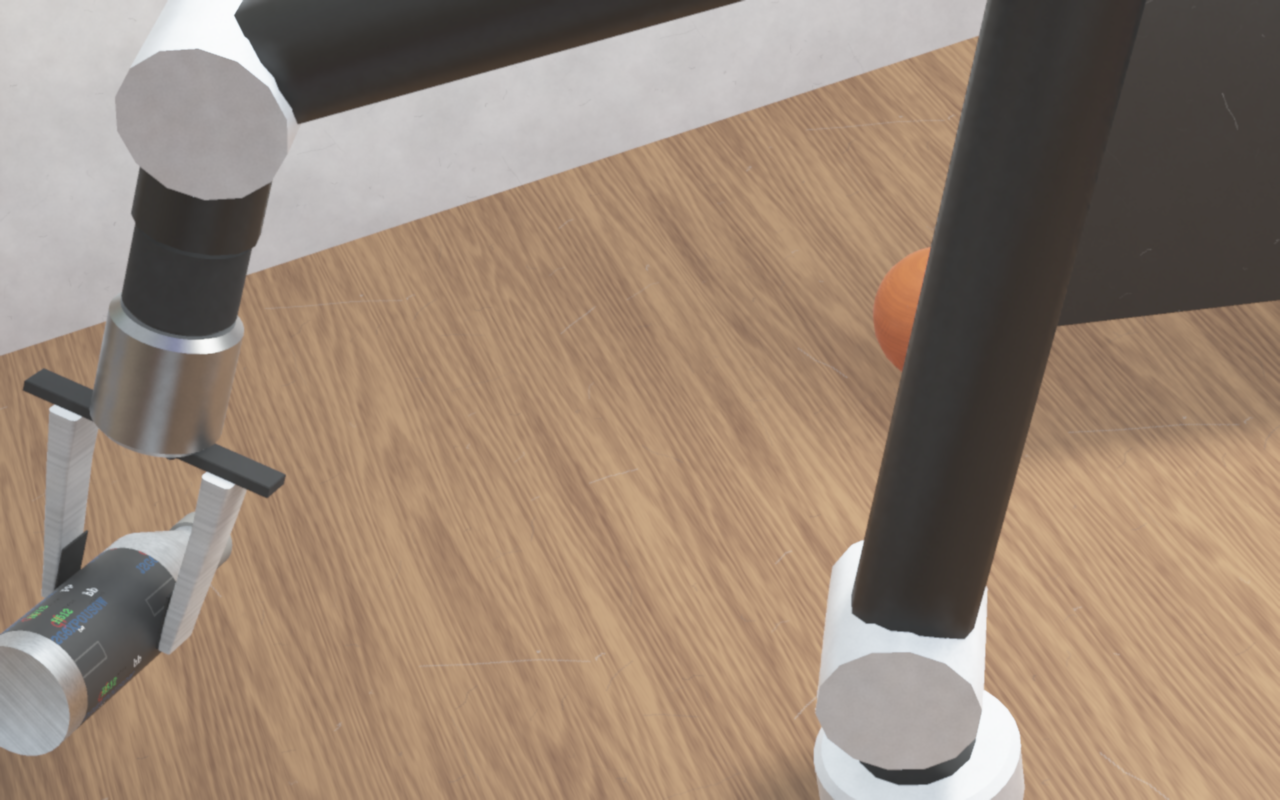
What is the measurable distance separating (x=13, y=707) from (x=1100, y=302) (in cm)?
56.3

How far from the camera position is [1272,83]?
1.199m

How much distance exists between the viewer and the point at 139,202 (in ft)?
3.508

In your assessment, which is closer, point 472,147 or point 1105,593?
point 1105,593

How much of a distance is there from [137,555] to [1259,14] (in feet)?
1.897

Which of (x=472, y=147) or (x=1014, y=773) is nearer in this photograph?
(x=1014, y=773)

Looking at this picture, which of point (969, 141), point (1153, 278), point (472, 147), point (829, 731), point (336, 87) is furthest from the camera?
point (472, 147)

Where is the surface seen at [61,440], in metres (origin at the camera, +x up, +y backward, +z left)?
(-0.018, -1.140, 0.260)

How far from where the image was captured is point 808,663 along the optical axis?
1.269m

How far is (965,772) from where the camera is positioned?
1145 millimetres

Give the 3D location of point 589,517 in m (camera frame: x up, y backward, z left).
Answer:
(-0.064, -1.389, 0.028)

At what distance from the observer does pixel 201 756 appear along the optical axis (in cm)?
128.7

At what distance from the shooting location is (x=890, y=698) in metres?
1.096

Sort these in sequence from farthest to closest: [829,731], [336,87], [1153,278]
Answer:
1. [1153,278]
2. [829,731]
3. [336,87]

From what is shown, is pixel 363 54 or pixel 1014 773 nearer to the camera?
pixel 363 54

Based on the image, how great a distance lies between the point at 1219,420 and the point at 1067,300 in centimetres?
14.7

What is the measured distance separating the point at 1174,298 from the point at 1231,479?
0.376 ft

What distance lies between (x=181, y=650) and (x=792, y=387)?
37.3 centimetres

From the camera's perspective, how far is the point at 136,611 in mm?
1155

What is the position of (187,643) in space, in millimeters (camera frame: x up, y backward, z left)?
(-130, -1359, 242)

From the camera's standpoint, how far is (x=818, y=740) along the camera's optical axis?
118.0cm

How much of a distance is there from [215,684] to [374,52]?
45.6 centimetres

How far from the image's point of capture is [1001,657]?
1.251m
